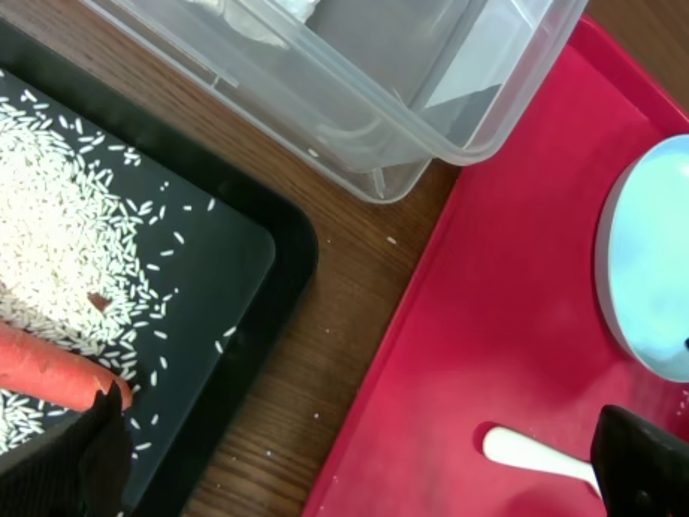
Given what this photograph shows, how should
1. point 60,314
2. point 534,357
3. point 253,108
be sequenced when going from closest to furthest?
point 60,314, point 253,108, point 534,357

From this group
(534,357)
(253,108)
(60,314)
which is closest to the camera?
(60,314)

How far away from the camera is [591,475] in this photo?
0.34 meters

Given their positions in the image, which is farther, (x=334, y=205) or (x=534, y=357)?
(x=534, y=357)

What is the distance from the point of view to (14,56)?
20.2 cm

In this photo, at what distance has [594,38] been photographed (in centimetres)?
31.9

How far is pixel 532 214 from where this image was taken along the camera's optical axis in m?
0.32

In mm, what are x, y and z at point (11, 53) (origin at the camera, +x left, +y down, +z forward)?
(136, -84, 201)

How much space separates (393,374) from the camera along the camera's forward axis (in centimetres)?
28.4

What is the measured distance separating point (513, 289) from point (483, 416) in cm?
8.4

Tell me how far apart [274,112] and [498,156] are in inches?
5.74

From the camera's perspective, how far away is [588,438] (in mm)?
340

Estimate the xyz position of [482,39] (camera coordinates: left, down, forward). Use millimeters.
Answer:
(-70, -112, 245)

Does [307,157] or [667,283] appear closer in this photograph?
[307,157]

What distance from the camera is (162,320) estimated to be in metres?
0.24

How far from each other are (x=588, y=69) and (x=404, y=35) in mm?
147

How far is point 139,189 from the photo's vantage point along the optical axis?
9.11 inches

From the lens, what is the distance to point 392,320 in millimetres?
282

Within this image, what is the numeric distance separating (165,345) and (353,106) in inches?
6.10

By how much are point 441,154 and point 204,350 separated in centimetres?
15.1

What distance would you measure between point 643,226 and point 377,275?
220mm

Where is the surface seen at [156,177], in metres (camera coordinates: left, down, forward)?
(0.089, -0.039, 0.234)

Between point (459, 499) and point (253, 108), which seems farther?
point (459, 499)
